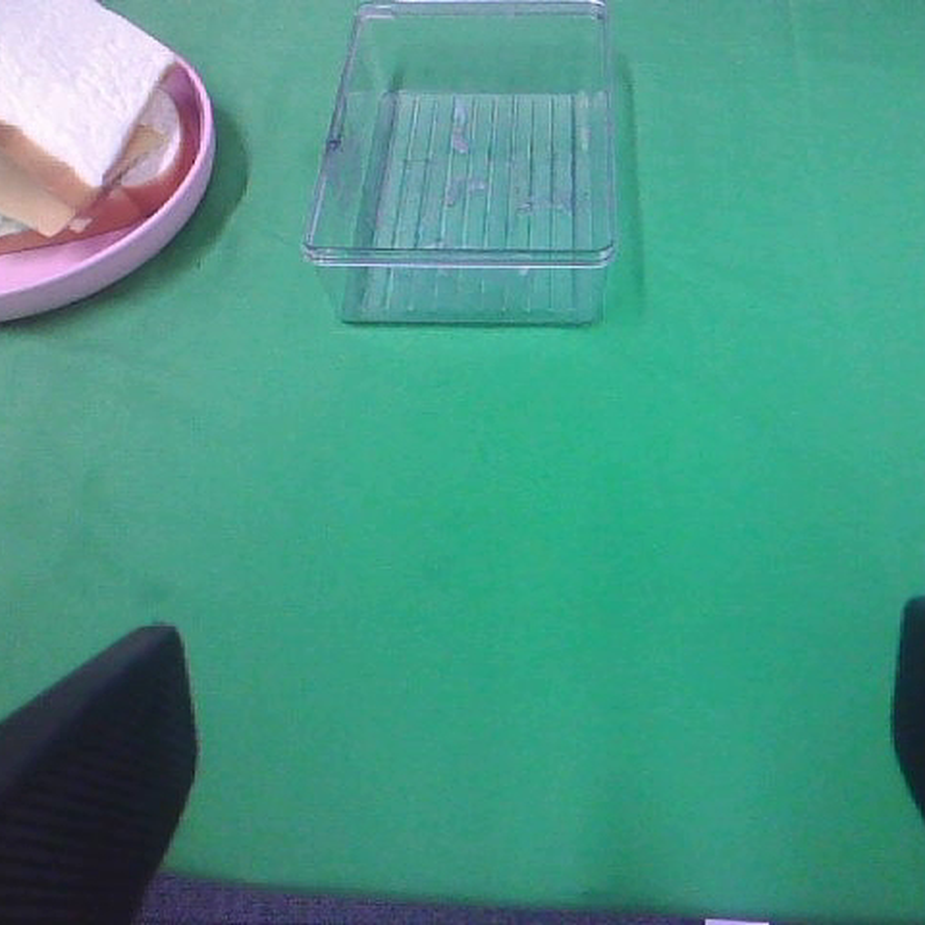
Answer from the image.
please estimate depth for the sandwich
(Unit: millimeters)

Approximately 439 millimetres.

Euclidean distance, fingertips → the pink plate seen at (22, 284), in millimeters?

It's 387 millimetres.

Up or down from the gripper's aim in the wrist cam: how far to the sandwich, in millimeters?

46 millimetres up.

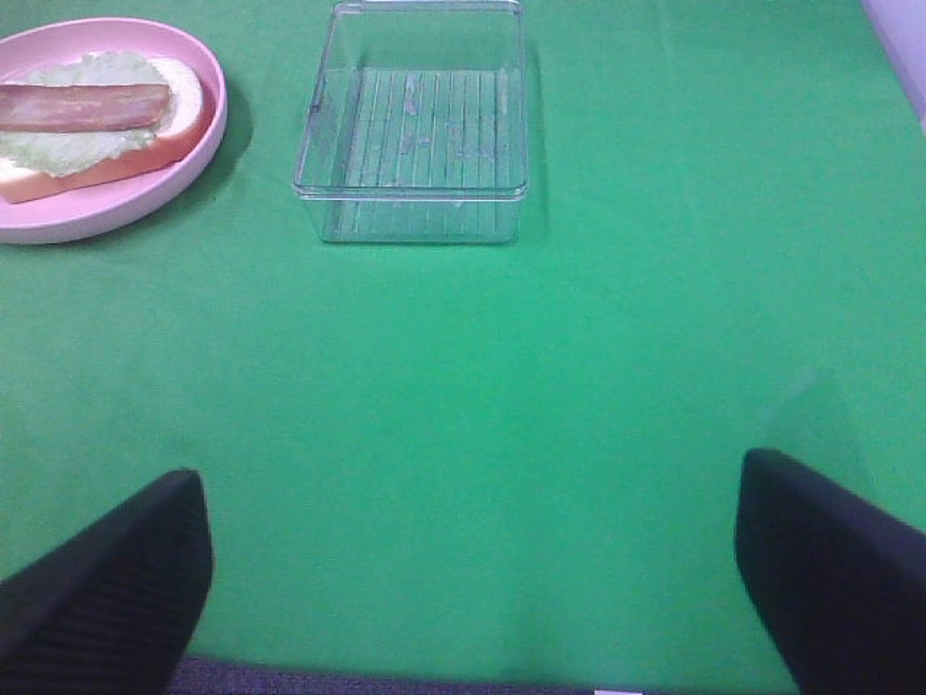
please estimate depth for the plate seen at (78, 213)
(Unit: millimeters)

Approximately 451 millimetres.

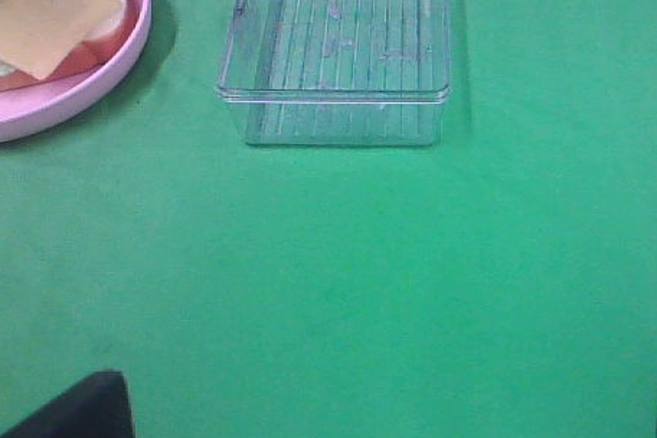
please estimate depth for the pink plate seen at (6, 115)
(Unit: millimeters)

Approximately 424 millimetres.

